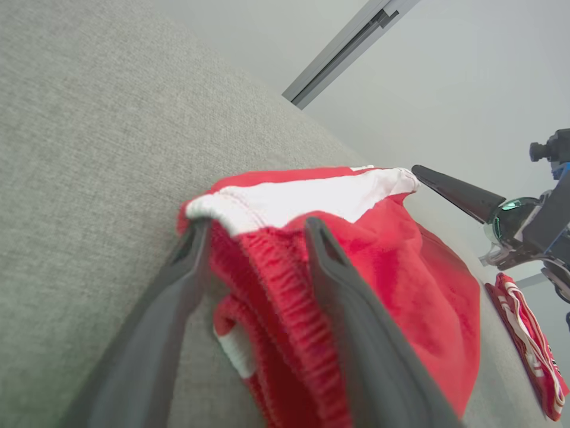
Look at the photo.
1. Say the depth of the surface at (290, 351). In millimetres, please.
92 mm, roughly.
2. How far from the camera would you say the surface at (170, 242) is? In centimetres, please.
Roughly 12.4 cm.
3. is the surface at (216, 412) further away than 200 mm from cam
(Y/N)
N
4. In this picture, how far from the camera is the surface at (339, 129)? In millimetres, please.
714 mm, roughly.
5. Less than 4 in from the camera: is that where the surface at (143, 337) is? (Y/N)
Y
